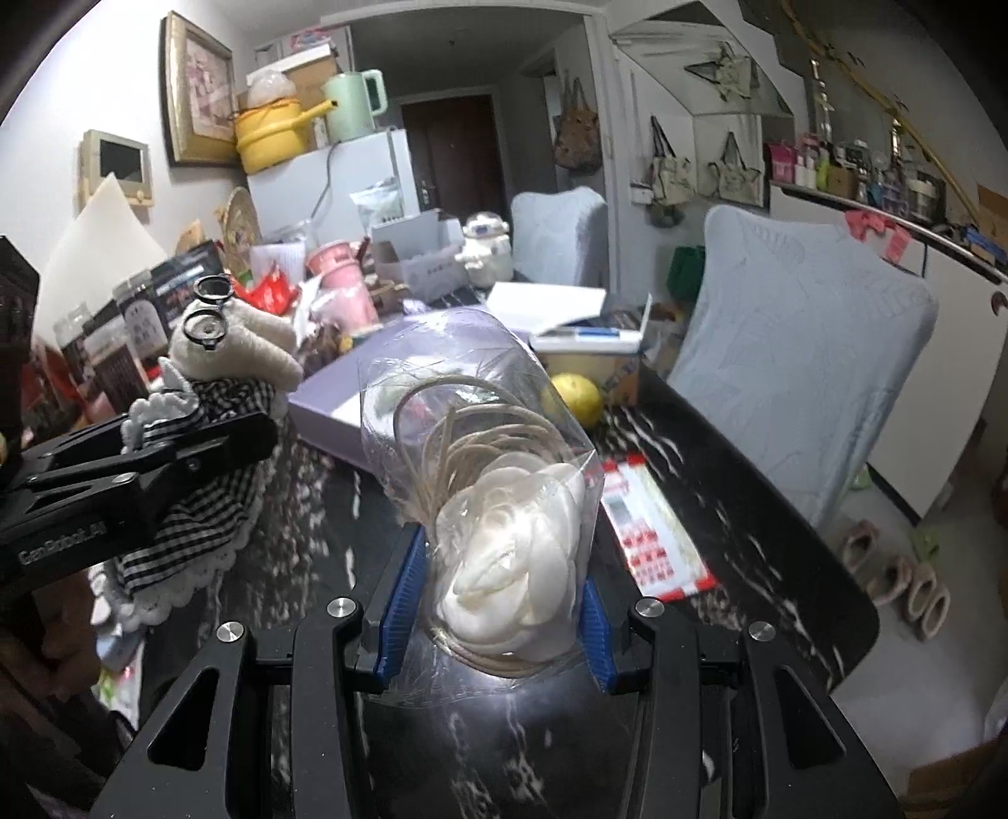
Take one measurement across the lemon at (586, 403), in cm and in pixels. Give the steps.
Physical size ≈ 5.3 cm
Edges: (566, 373), (598, 420)
Size in the image = √((598 − 566)² + (420 − 373)²) = 57 px
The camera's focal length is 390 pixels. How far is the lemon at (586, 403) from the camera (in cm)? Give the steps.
Depth = focal length × physical size ÷ size in the image = 390 × 5.3 ÷ 57 = 36.3 cm
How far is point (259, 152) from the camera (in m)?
0.75
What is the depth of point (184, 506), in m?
0.10
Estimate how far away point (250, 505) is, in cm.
12.7
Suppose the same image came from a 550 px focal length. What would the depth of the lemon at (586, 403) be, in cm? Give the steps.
Depth = focal length × physical size ÷ size in the image = 550 × 5.3 ÷ 57 = 51.1 cm
